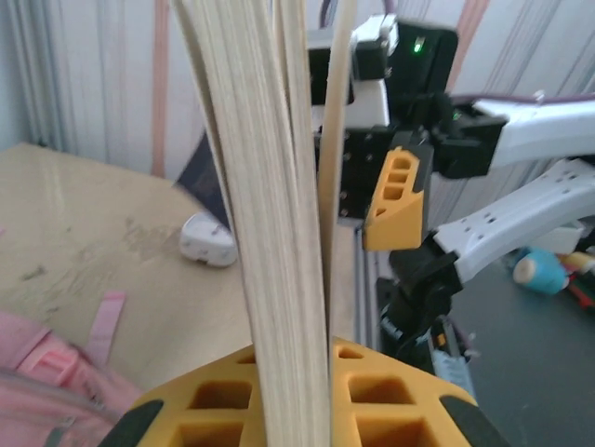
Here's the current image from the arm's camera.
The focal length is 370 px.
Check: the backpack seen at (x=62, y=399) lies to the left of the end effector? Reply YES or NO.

YES

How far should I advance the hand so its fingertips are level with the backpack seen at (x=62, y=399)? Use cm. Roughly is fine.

Approximately 14 cm.

